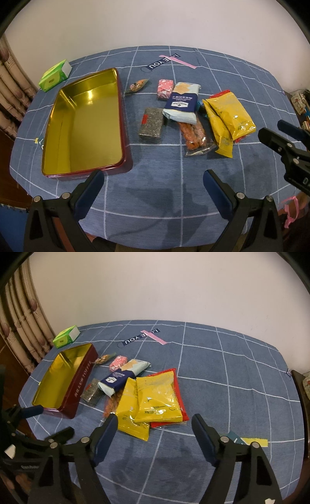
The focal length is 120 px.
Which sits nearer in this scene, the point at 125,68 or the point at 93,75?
the point at 93,75

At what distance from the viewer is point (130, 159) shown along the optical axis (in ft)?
0.61

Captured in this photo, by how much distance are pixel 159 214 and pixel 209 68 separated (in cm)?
40.1

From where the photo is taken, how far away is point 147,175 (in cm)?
18.2

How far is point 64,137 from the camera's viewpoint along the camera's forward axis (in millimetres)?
222

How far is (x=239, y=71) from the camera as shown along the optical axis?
0.33m

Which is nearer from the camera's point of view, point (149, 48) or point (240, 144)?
point (240, 144)

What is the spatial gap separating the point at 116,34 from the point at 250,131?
55.1 cm

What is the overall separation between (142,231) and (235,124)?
0.749 feet

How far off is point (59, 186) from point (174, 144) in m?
0.25

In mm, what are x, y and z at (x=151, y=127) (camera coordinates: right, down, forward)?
(-6, 2, 197)

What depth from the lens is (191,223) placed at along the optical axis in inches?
5.27

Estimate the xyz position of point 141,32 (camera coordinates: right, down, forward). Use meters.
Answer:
(-0.053, -0.375, 0.372)

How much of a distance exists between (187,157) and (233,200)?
0.457 feet

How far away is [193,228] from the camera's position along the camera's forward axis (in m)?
0.13

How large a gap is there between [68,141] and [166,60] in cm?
36.0

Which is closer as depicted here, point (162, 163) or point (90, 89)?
point (162, 163)

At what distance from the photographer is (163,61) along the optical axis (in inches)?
13.57

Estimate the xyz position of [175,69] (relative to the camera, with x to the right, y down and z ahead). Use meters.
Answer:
(0.059, -0.167, 0.320)

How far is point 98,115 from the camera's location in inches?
9.72

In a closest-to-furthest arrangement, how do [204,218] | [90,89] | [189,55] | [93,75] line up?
[204,218], [93,75], [90,89], [189,55]

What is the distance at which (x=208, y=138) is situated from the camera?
0.627ft

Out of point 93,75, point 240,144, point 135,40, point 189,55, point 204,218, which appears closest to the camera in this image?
point 204,218
